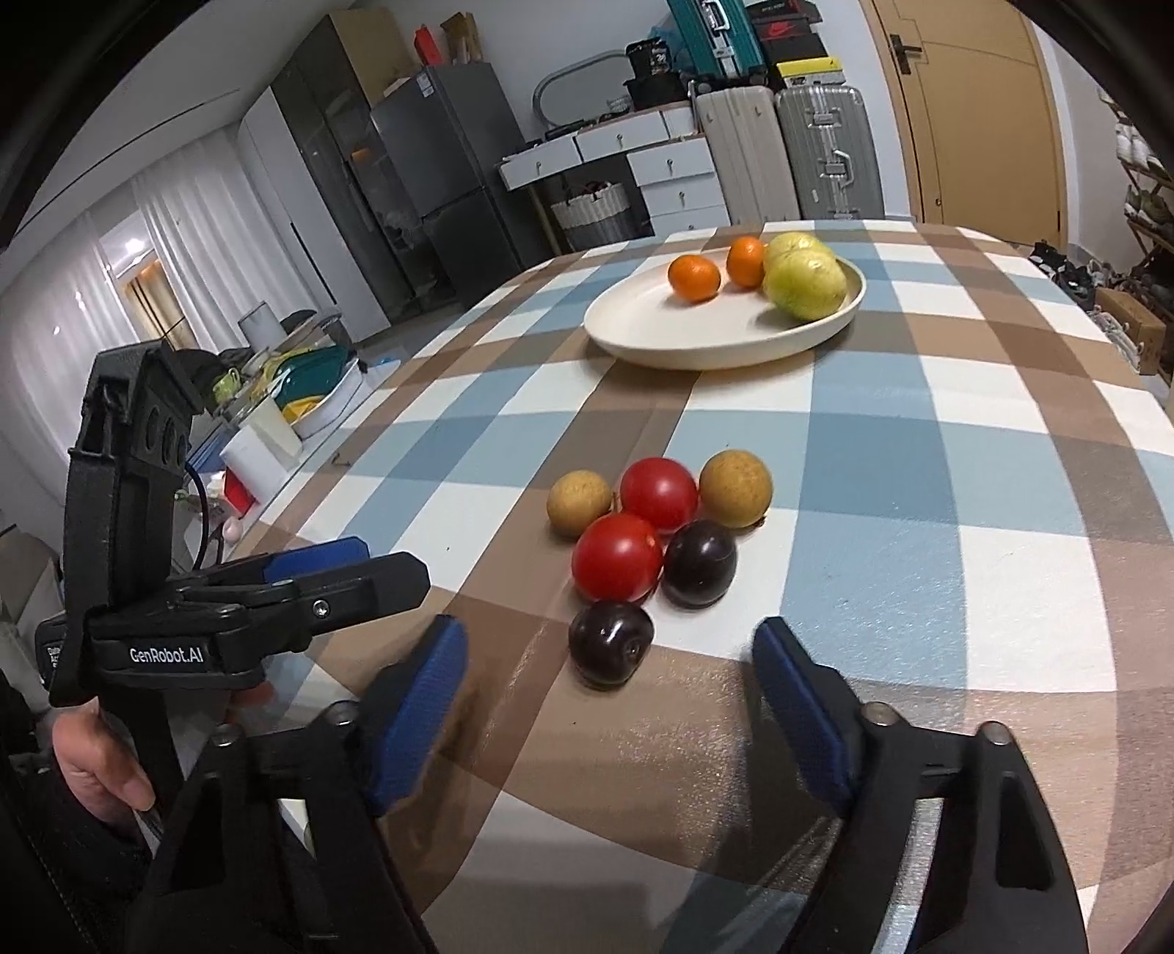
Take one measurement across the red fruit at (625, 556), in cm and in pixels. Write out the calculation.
Actual size ~ 3.4 cm
Edge pixels: (571, 556), (662, 556)
Size in the image = 662 - 571 = 91 px
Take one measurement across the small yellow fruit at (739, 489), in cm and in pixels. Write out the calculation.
Actual size ~ 3.1 cm
Edge pixels: (702, 469), (768, 506)
Size in the image = sqrt((768 - 702)**2 + (506 - 469)**2) = 76 px
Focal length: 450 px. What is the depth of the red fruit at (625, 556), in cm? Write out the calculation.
Distance from the camera = focal length * actual size / size in the image = 450 * 3.4 / 91 = 16.8 cm
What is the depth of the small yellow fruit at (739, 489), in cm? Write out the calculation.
Distance from the camera = focal length * actual size / size in the image = 450 * 3.1 / 76 = 18.4 cm
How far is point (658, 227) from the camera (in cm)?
192.1
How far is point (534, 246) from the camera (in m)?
2.27
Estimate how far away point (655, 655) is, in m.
0.16
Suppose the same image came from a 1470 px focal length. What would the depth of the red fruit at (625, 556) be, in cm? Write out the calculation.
Distance from the camera = focal length * actual size / size in the image = 1470 * 3.4 / 91 = 54.9 cm
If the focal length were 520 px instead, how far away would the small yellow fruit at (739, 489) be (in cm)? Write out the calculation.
Distance from the camera = focal length * actual size / size in the image = 520 * 3.1 / 76 = 21.2 cm
